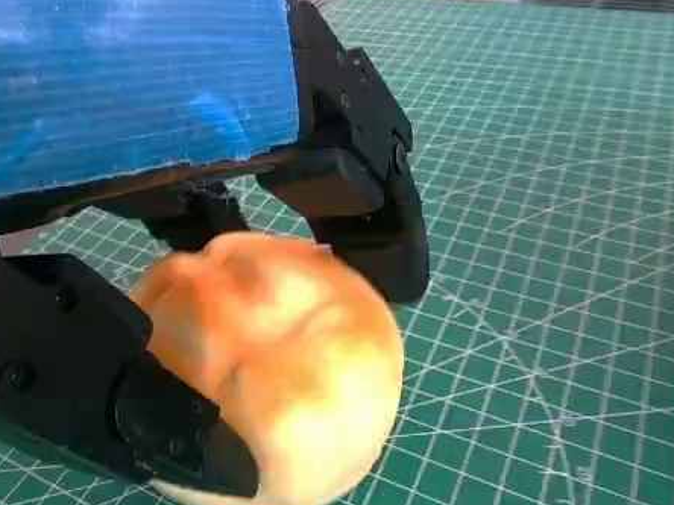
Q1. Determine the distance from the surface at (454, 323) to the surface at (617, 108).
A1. The distance from the surface at (454, 323) to the surface at (617, 108) is 154 mm.

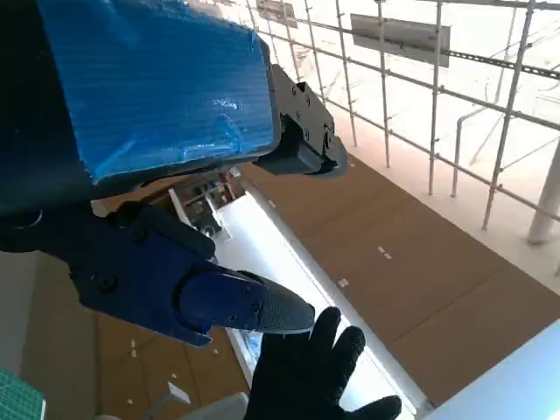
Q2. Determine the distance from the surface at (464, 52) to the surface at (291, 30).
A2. The distance from the surface at (464, 52) to the surface at (291, 30) is 2221 mm.

